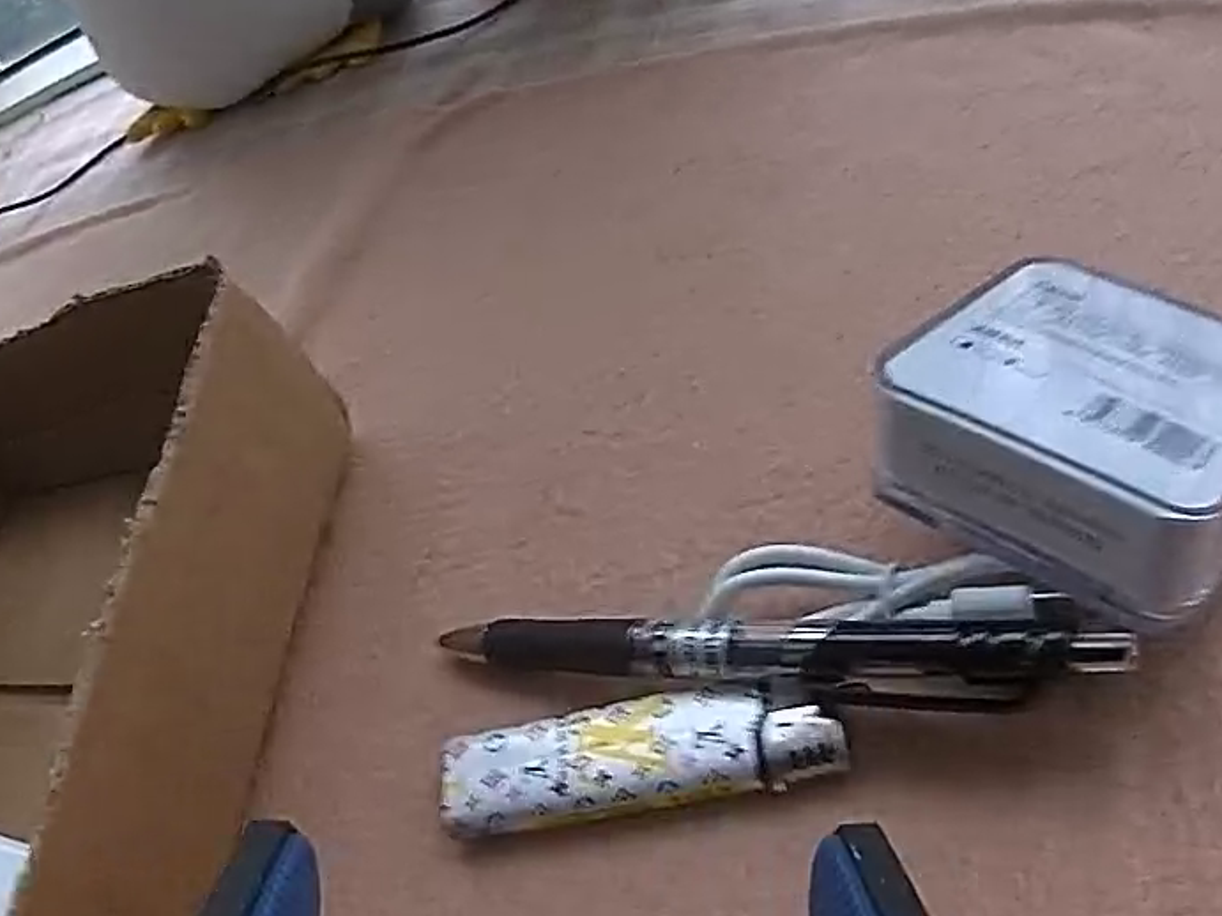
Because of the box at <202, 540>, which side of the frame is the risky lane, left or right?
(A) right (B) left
B
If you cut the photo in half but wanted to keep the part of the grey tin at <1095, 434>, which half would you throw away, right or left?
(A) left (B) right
A
